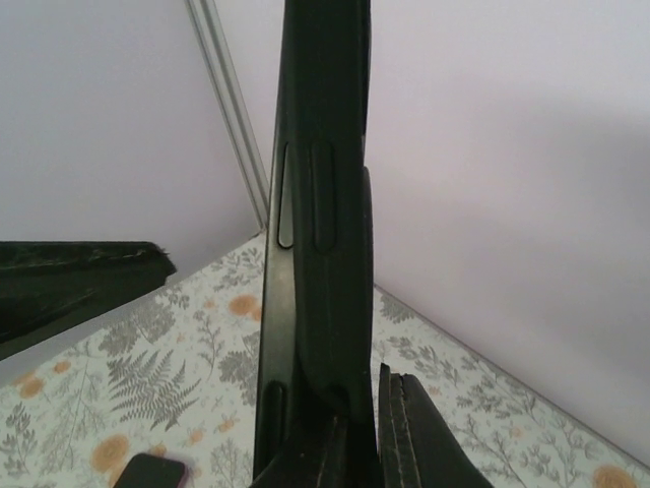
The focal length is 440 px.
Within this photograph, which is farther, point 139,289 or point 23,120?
point 23,120

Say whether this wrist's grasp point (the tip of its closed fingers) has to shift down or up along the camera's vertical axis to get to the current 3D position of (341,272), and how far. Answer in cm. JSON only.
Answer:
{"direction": "up", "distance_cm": 3.0}

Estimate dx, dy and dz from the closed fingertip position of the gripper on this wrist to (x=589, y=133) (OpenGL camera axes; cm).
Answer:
(17.1, 11.0, -18.9)

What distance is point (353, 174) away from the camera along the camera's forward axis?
0.070 meters

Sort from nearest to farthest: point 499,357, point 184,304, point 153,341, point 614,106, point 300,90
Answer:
point 300,90 → point 614,106 → point 499,357 → point 153,341 → point 184,304

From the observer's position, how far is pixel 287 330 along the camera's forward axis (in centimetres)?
7.3

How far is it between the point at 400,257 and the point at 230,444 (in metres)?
0.295

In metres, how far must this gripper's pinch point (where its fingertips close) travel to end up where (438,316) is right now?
0.488

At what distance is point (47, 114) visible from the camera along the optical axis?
565 mm

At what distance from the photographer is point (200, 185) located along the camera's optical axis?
734 millimetres

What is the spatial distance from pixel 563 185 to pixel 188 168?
0.560 metres

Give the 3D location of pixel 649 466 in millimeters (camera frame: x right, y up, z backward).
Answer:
(312, -214, -389)

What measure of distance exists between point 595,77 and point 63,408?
660 mm

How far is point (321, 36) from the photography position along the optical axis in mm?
70

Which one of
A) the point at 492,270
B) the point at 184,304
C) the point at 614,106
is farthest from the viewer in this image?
the point at 184,304

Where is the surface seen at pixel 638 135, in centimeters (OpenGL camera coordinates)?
(19.8, 6.8, -25.9)

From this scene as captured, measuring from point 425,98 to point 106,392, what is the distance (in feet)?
1.710

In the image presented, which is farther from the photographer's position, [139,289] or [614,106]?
[614,106]

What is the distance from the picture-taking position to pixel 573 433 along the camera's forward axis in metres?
0.424

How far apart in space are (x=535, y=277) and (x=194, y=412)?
41.2 cm

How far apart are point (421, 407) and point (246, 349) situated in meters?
0.539

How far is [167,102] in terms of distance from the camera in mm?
646

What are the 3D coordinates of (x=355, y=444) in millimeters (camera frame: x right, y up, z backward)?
(5, -33, -71)

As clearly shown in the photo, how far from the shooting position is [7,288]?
0.329ft

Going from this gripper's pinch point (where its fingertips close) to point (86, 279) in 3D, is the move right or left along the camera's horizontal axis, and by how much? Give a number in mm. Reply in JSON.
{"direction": "left", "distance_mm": 66}

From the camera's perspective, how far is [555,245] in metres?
0.352

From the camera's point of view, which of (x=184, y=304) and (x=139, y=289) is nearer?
(x=139, y=289)
